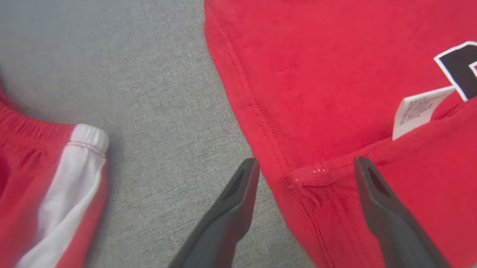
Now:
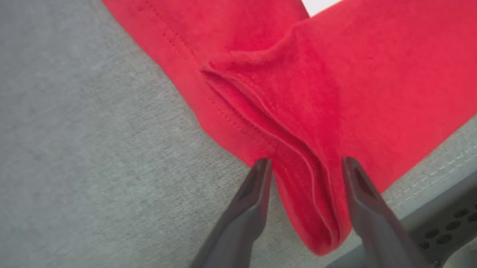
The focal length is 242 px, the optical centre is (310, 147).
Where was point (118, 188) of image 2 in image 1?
out of view
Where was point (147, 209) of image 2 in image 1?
out of view
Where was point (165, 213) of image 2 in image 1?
out of view
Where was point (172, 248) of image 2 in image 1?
out of view
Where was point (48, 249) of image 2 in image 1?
out of view
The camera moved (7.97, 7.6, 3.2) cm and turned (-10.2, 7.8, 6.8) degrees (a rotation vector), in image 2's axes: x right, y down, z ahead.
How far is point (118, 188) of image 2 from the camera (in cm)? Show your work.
In image 1: out of view, so can't triangulate
Depth by eye ≈ 11.2 cm
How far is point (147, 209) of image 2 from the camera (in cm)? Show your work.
In image 1: out of view, so can't triangulate
Depth by eye ≈ 11.4 cm
